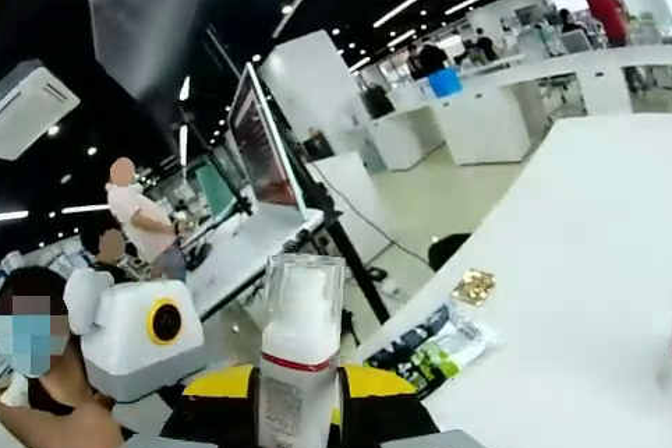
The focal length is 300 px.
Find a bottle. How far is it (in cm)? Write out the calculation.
Position in the image: (306, 285)
Edge pixels: (261, 357), (337, 362)
Size in the image = √((337 - 261)² + (362 - 357)²) = 76 px
Real size ≈ 2.8 cm
Depth = focal length · real size / size in the image = 300 · 2.8 / 76 = 11.1 cm
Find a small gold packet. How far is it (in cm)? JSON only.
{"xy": [477, 285], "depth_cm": 37.6}
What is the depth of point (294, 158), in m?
0.589
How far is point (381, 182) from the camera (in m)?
3.607
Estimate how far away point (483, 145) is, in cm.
228.7
